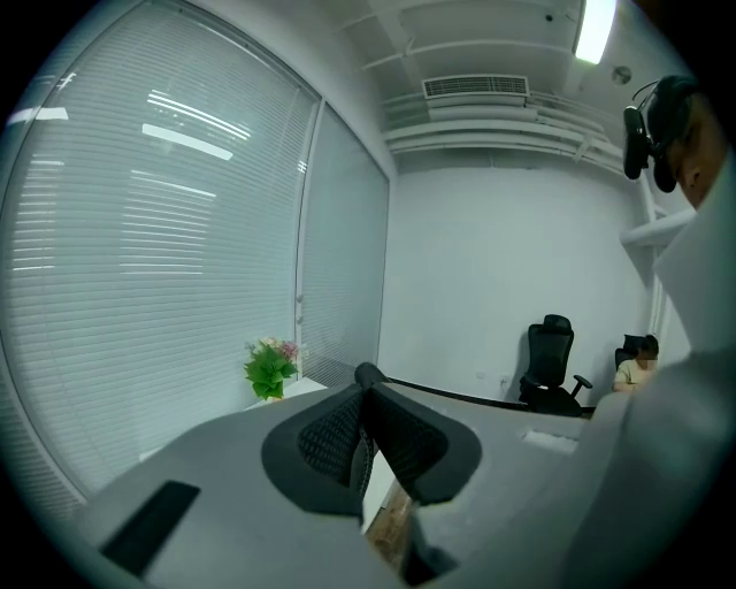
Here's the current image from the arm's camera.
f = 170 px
Q: If you measured from the camera, would the spot at pixel [352, 277] or the spot at pixel [473, 364] be closer? Use a full sentence.
A: Measured from the camera, the closer of the spot at pixel [352, 277] and the spot at pixel [473, 364] is the spot at pixel [352, 277].
Q: Straight-line distance, the spot at pixel [413, 334] to the spot at pixel [493, 369]? Use a full sentence.
A: A straight line from the spot at pixel [413, 334] to the spot at pixel [493, 369] would be 0.99 metres long.
Q: How long would a straight line from the spot at pixel [352, 277] to the spot at pixel [294, 232] be? Use a full sentence.
A: The straight-line distance between the spot at pixel [352, 277] and the spot at pixel [294, 232] is 0.58 metres.
Q: how far behind the spot at pixel [320, 311], depth-wise, is the spot at pixel [413, 334]? Use a full sentence.
A: The depth gap between the spot at pixel [320, 311] and the farther spot at pixel [413, 334] is 0.87 metres.
Q: Estimate the camera's range to the spot at pixel [462, 214]. Use a full sentence.
A: The photo places the spot at pixel [462, 214] at a depth of 1.60 metres.
Q: Estimate the distance from the camera to the spot at pixel [493, 369]. Use a full sentence.
A: The spot at pixel [493, 369] is at a depth of 1.55 metres.
Q: What's the spatial distance between the spot at pixel [462, 214] and the spot at pixel [473, 364]? Use a full sentence.
A: The distance of the spot at pixel [462, 214] from the spot at pixel [473, 364] is about 1.60 metres.
Q: Give me the range from the camera to the spot at pixel [294, 232]. Use a full sentence.
A: The z-distance from the camera to the spot at pixel [294, 232] is 0.76 metres.
